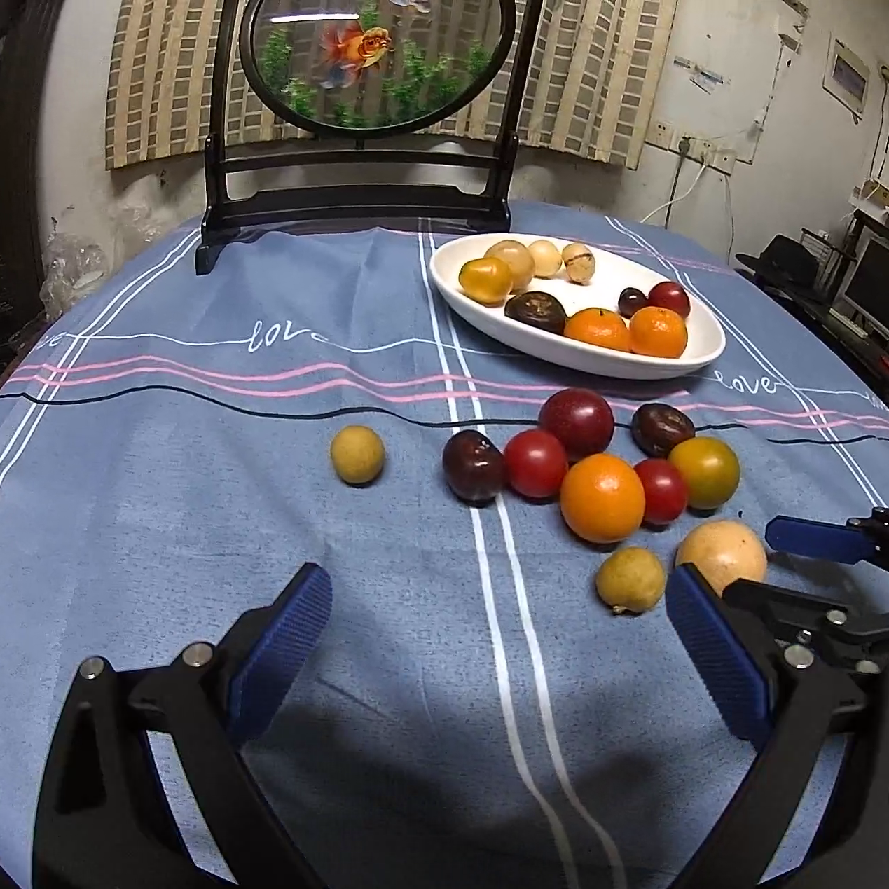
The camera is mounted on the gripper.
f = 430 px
- the small orange fruit near (603, 491) width (real): 37 mm
- the dark wrinkled fruit near (658, 425) ↔ the white plate near (615, 273) distance: 260 mm
- the small orange fruit near (603, 491) distance from lens: 173 mm
- camera depth of the white plate near (615, 273): 422 mm
